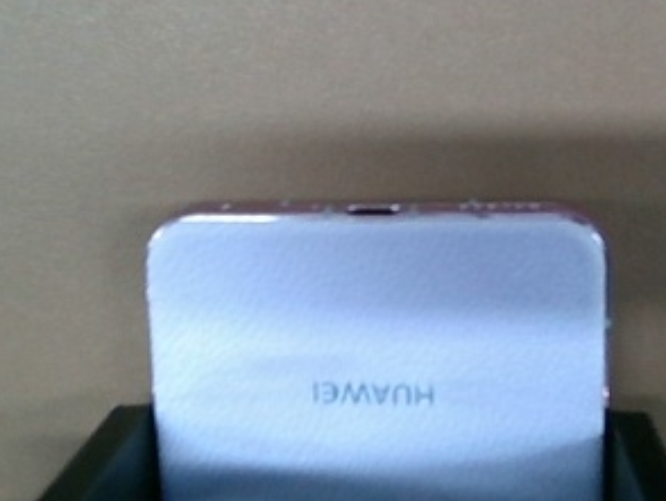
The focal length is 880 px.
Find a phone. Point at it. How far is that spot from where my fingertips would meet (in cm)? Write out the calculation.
Where the fingertips would meet: at (389, 443), depth: about 16.4 cm
Phone: at (383, 370), depth: about 13.9 cm
Forward = object depth - fingertip depth = 13.9 - 16.4 = -2.5 cm
Right of the fingertips: about 0.1 cm
Down from the fingertips: about -2.1 cm
Total distance = sqrt(forward^2 + right^2 + down^2) = sqrt((-2.5)^2 + 0.1^2 + (-2.1)^2) = 3.3 cm
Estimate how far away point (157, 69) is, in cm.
15.3
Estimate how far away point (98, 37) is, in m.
0.152
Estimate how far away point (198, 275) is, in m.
0.139
